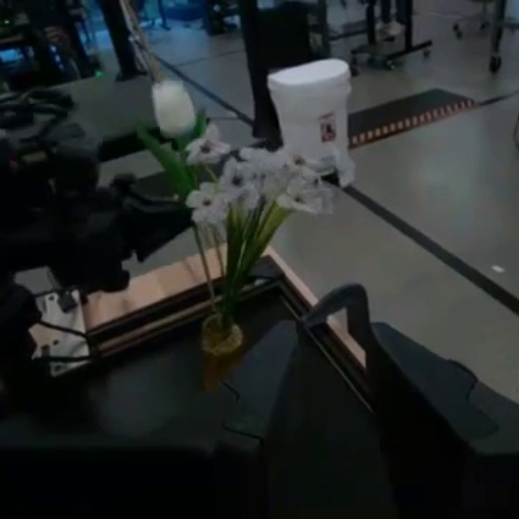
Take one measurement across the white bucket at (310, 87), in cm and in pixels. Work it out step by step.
True size ≈ 40.2 cm
Opposite edges: (277, 109), (346, 109)
Size in the image = 346 - 277 = 69 px
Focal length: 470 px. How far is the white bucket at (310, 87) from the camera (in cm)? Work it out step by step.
Distance from the camera = focal length · true size / size in the image = 470 · 40.2 / 69 = 273.8 cm
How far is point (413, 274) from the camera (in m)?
2.064
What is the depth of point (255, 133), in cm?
358.1
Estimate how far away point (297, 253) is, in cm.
231.0
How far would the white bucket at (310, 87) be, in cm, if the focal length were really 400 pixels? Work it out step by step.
Distance from the camera = focal length · true size / size in the image = 400 · 40.2 / 69 = 233.0 cm
